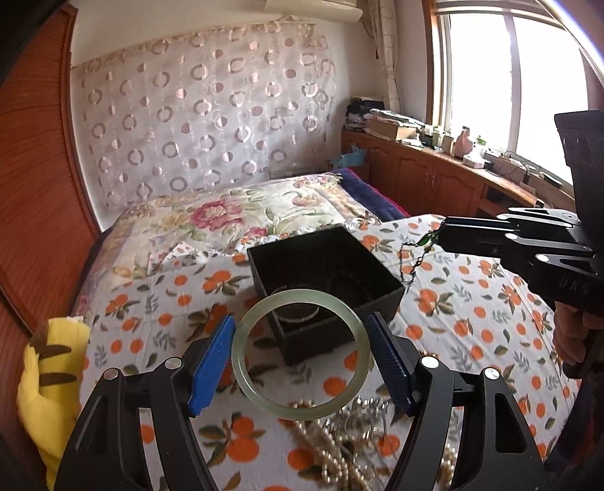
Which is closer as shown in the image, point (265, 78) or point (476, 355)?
point (476, 355)

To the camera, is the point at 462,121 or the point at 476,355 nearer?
the point at 476,355

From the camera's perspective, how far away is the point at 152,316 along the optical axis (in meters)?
0.25

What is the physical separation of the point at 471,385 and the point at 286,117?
2157 millimetres

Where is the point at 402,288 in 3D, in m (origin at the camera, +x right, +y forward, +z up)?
(0.097, 0.206, -0.030)

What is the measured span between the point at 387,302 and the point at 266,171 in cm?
204.5

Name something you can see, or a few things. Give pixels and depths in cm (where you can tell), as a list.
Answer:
- orange-print bedspread [472, 302]: 25.2 cm
- chain [410, 264]
- open black box [327, 264]: 30.3 cm
- pale green jade-like bangle [302, 353]

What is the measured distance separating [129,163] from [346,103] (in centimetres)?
206.5

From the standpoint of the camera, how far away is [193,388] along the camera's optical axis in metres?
0.06

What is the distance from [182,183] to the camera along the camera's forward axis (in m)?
1.77

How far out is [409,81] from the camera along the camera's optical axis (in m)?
1.46

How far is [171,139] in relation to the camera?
1519mm

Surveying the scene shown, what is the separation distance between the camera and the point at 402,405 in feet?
0.21

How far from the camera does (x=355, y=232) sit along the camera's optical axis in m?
0.39

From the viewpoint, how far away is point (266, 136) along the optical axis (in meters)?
1.84

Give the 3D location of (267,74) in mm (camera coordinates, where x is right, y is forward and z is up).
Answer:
(-289, 1488, 1529)

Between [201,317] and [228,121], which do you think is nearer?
[201,317]

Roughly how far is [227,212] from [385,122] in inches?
53.86
